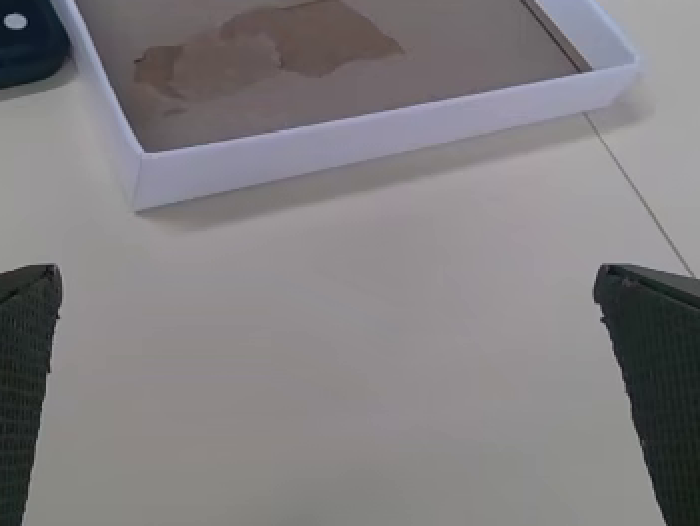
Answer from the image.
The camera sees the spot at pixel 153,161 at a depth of 7.3 inches.
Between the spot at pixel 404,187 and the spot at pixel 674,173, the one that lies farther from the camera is the spot at pixel 674,173.
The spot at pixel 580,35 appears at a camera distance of 11.3 inches.
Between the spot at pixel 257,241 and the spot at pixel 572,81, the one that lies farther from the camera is the spot at pixel 572,81.
